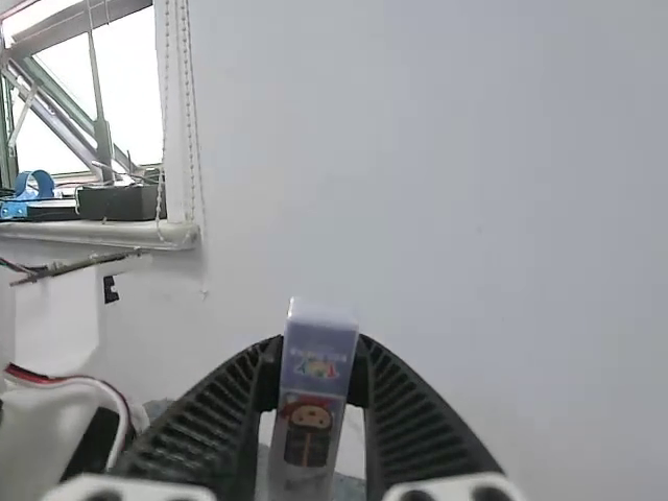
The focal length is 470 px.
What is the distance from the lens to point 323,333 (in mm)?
112

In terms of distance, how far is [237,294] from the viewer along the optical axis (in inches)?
21.79

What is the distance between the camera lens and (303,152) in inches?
18.62

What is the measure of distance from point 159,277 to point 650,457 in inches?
22.14

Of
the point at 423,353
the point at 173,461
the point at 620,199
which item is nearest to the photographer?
the point at 173,461

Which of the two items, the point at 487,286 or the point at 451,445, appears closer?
the point at 451,445

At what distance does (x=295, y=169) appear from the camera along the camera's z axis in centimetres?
48.1

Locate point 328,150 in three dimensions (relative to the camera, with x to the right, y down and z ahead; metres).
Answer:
(-0.015, -0.097, 0.456)

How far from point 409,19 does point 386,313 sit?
0.261 m

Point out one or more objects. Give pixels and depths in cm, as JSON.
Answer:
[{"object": "light eraser", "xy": [313, 418], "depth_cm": 11.8}]

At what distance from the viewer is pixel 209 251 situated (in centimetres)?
56.5

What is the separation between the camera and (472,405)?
43.0cm

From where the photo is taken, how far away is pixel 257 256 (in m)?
0.525

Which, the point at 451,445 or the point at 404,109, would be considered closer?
the point at 451,445

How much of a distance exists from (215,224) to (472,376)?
32.9cm

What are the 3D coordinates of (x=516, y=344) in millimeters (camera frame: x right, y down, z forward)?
(144, 79, 395)

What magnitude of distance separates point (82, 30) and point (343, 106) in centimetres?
63.4

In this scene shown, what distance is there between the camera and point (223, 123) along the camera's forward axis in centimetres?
52.7
